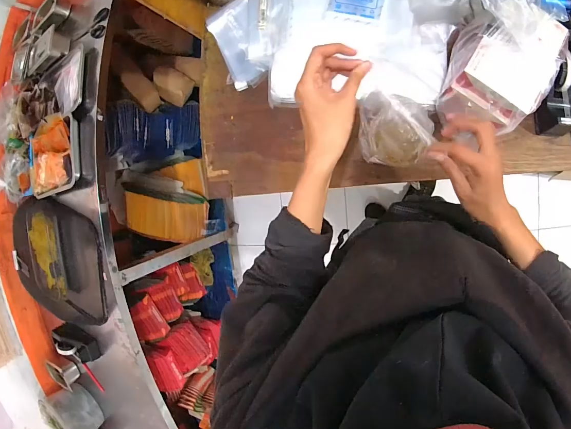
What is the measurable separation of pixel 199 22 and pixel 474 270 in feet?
2.386

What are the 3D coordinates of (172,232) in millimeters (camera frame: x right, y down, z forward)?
(-507, 85, 1347)

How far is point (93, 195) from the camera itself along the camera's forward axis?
30.09 inches

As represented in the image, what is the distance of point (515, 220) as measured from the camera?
0.303 meters

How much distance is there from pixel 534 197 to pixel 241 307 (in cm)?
141.3

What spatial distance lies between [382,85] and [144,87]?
3.937 ft

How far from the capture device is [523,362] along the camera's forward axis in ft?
0.487

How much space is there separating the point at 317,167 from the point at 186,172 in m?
1.147

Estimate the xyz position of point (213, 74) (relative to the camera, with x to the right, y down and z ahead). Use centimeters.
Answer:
(-17.1, -29.5, 63.6)

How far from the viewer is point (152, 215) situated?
4.383 feet

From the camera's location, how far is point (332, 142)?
0.334m

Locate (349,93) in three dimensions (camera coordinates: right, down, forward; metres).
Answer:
(0.066, -0.133, 0.327)

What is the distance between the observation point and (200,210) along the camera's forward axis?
1.363 m

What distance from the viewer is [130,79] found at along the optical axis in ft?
4.365

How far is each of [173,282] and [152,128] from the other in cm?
68.2

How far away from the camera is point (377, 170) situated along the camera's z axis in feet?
1.859

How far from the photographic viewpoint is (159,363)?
117.4cm
